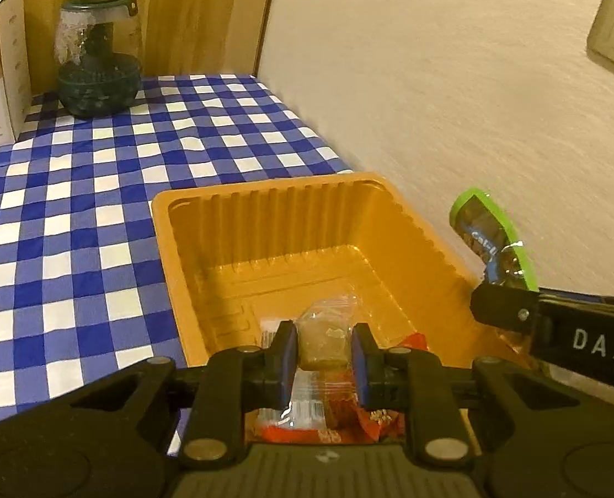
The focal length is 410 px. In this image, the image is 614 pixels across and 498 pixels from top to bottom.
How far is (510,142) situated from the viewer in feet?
1.012

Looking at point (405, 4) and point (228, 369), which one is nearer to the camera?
point (228, 369)

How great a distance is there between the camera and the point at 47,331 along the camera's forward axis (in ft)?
0.855

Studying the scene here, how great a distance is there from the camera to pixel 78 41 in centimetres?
39.7

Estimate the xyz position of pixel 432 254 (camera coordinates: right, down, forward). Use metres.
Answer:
(0.100, 0.005, 0.317)

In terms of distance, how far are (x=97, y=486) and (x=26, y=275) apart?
31.8 cm

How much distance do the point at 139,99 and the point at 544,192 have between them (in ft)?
1.756

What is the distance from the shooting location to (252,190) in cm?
32.3

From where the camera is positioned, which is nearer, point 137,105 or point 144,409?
point 144,409

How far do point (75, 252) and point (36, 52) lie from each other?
14.93 inches

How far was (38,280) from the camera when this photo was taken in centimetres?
29.0

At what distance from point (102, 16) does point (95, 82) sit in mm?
87

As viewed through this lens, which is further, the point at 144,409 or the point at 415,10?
the point at 415,10

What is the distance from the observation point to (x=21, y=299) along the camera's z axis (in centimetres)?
27.3

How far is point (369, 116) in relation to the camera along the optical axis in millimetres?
459

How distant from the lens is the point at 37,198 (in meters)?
0.358

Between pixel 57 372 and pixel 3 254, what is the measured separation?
5.53 inches

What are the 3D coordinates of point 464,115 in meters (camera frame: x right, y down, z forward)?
(0.144, -0.121, 0.343)

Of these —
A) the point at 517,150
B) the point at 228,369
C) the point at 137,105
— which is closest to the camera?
the point at 228,369

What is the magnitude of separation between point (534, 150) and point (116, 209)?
0.380 meters

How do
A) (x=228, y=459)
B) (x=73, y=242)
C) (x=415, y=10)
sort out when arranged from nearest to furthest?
(x=228, y=459)
(x=73, y=242)
(x=415, y=10)

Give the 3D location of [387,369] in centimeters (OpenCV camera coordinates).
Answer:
(2.0, 3.1, 10.1)

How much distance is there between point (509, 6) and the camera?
0.268 m
